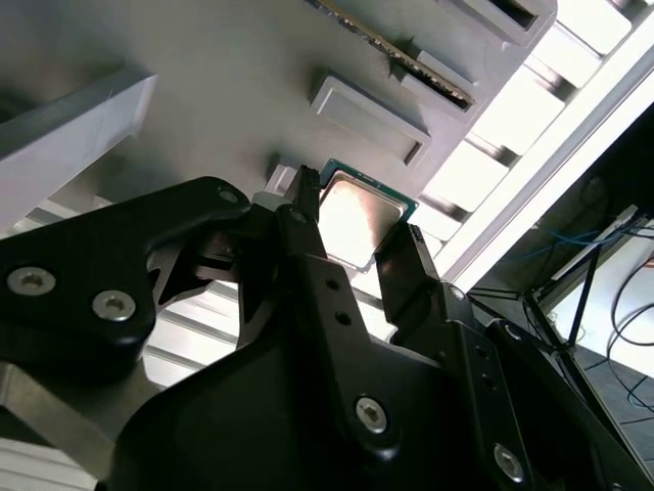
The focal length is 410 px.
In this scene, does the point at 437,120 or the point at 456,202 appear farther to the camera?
the point at 456,202

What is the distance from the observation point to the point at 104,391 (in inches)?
2.47

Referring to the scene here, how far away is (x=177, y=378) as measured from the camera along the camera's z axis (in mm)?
314

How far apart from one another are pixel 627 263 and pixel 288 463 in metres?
1.384

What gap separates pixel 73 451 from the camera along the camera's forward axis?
61mm

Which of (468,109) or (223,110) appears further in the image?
(223,110)

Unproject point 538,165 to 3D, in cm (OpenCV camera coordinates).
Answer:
(11.4, -4.2, 21.6)

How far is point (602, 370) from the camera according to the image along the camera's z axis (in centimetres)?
157.9

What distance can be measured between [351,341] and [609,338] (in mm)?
1576

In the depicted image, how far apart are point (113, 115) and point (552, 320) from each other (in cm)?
137.1

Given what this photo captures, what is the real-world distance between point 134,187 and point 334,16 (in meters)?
0.133

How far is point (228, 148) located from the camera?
8.02 inches

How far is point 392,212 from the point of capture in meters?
0.148

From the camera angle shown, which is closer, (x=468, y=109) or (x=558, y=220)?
(x=468, y=109)

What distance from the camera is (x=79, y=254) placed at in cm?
7.1

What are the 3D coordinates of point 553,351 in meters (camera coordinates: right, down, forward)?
(0.579, 0.276, 1.021)

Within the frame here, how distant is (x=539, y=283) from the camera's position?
47.31 inches

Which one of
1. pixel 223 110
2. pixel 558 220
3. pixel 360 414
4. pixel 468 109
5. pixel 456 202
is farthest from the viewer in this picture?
pixel 558 220

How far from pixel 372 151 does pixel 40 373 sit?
17.0cm

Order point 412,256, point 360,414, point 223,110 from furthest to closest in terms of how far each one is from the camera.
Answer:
point 223,110, point 412,256, point 360,414

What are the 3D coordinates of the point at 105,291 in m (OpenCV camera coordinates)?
(-0.037, 0.008, 0.067)

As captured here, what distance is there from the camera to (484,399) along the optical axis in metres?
0.078

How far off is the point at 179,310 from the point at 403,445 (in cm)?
23.7
